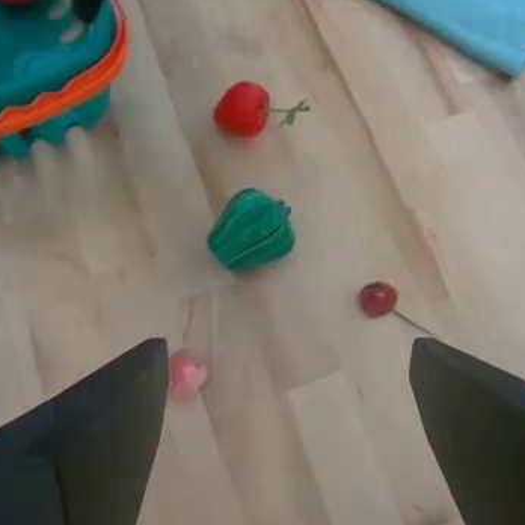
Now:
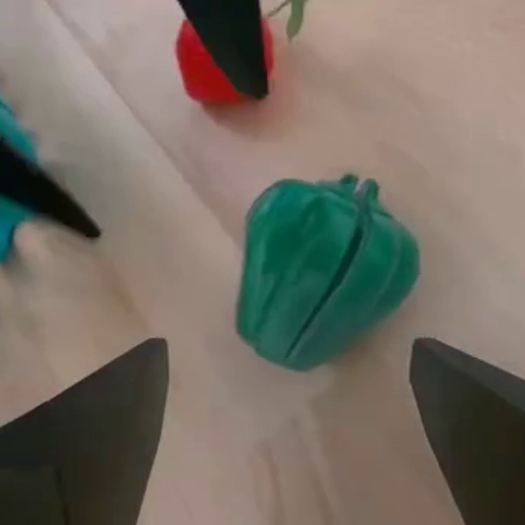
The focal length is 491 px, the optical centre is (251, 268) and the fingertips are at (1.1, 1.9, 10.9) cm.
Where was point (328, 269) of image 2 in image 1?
[261, 234]
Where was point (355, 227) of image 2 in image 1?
[279, 223]
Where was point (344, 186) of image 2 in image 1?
[279, 204]
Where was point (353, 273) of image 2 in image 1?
[269, 241]
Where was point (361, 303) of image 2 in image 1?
[263, 254]
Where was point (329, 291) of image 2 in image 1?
[256, 243]
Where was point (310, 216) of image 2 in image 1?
[264, 210]
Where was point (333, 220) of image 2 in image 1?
[273, 216]
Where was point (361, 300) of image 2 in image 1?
[264, 253]
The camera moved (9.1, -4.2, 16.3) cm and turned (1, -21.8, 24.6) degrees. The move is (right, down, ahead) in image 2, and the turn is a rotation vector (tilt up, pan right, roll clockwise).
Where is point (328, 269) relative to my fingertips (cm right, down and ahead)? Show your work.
In image 1: (261, 234)
Lens distortion: small
Without the rotation = (261, 234) rotated by (-1, 21.8, -24.6) degrees = (437, 197)
Shift in x = 437 − 328 = 109 px
Pixels from centre = 437 − 251 = 186 px
Depth = (focal length × move right − pixels from centre × move ahead) / shift = (491 × 9.1 − 186 × 16.3) / 109 = (4468.1 − 3031.8) / 109 = 1436.3 / 109 = 13.2 cm
Right of the camera = (x − centre x) × depth / focal length = (328 − 251) × 13.2 / 491 = 2.1 cm
Down from the camera = (y − centre y) × depth / focal length = (269 − 268) × 13.2 / 491 = 0.0 cm
Offset = (right, down, depth) − fingertips = (2.1, 0.0, 13.2) − (1.1, 1.9, 10.9) = (1.0, -1.9, 2.3) cm
Between the fingers? no
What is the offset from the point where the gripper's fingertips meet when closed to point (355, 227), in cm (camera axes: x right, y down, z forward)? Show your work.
In image 1: (279, 223)
Lens distortion: small
Without the rotation = (279, 223) rotated by (-1, 21.8, -24.6) degrees = (451, 177)
Shift in x = 451 − 355 = 96 px
Pixels from centre = 451 − 251 = 200 px
Depth = (focal length × move right − pixels from centre × move ahead) / shift = (491 × 9.1 − 200 × 16.3) / 96 = (4468.1 − 3260) / 96 = 1208.1 / 96 = 12.6 cm
Right of the camera = (x − centre x) × depth / focal length = (355 − 251) × 12.6 / 491 = 2.7 cm
Down from the camera = (y − centre y) × depth / focal length = (227 − 268) × 12.6 / 491 = -1.1 cm
Offset = (right, down, depth) − fingertips = (2.7, -1.1, 12.6) − (1.1, 1.9, 10.9) = (1.6, -3.0, 1.7) cm
Between the fingers? no
